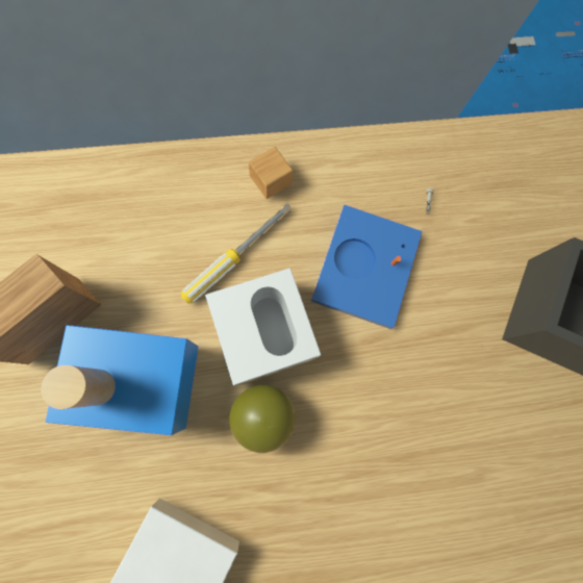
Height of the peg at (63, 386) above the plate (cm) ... 6
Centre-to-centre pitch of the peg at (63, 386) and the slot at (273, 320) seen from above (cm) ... 15
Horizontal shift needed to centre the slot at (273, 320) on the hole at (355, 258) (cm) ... 11
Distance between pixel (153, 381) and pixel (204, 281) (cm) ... 11
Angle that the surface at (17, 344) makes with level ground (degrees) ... 90
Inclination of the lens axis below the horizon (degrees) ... 77
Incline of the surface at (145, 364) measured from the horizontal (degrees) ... 0
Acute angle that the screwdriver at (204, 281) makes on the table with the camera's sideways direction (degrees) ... 44
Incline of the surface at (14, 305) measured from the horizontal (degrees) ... 0
